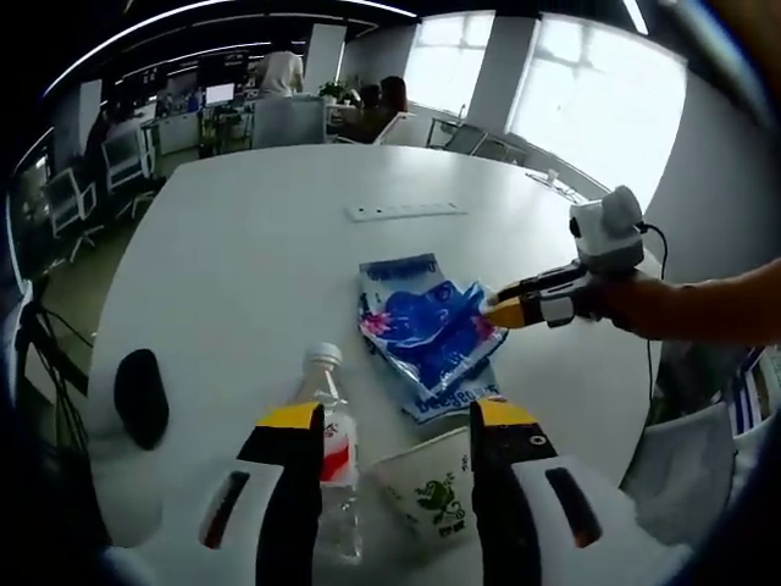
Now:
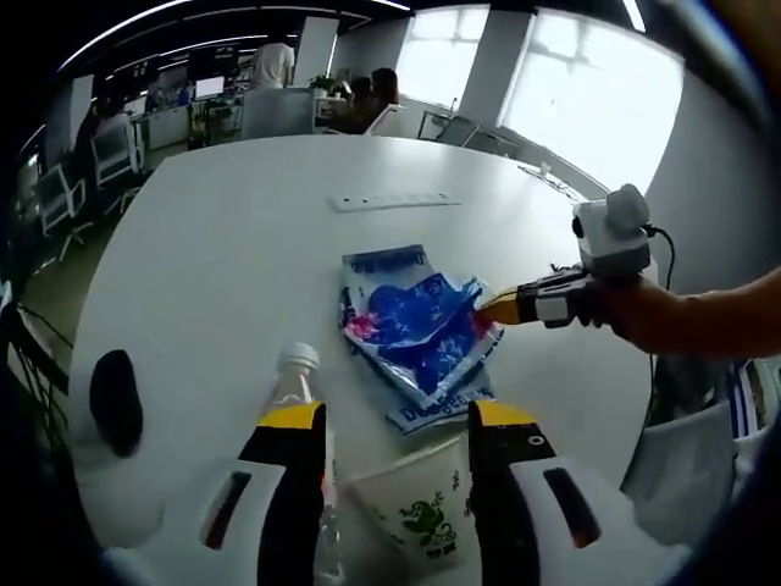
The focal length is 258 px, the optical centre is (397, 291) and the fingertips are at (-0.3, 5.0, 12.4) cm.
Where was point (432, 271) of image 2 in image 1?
[443, 278]
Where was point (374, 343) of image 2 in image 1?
[384, 339]
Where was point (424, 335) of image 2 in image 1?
[429, 334]
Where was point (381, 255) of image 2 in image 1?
[395, 264]
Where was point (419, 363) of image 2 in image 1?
[423, 359]
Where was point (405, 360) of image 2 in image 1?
[411, 356]
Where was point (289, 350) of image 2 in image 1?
[315, 349]
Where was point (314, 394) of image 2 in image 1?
[338, 388]
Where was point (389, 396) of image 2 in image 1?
[404, 390]
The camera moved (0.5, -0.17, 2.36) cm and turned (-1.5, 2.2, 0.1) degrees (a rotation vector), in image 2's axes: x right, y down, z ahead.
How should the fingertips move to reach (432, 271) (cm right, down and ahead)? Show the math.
Match in image 1: (443, 278)
Lens distortion: small
Without the rotation = (443, 278) rotated by (1.5, -2.2, -0.1) degrees = (433, 271)
Parallax in x = 433 - 432 = 1 px, too small to triangulate
Depth by eye ≈ 31.0 cm
Right of the camera = (x - centre x) * depth / focal length = (432 - 397) * 31.0 / 258 = 4.2 cm
Down from the camera = (y - centre y) * depth / focal length = (271 - 291) * 31.0 / 258 = -2.4 cm
Offset = (right, down, depth) - fingertips = (4.2, -2.4, 31.0) - (-0.3, 5.0, 12.4) = (4.5, -7.4, 18.6) cm
Between the fingers? no
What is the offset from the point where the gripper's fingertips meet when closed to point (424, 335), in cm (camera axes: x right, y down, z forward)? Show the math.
Match in image 1: (429, 334)
Lens distortion: small
Without the rotation = (429, 334) rotated by (1.5, -2.2, -0.1) degrees = (419, 327)
Parallax in y = 327 - 335 = -8 px, too small to triangulate
Depth by eye ≈ 22.9 cm
Right of the camera = (x - centre x) * depth / focal length = (424 - 397) * 22.9 / 258 = 2.4 cm
Down from the camera = (y - centre y) * depth / focal length = (335 - 291) * 22.9 / 258 = 3.9 cm
Offset = (right, down, depth) - fingertips = (2.4, 3.9, 22.9) - (-0.3, 5.0, 12.4) = (2.7, -1.1, 10.5) cm
Between the fingers? no
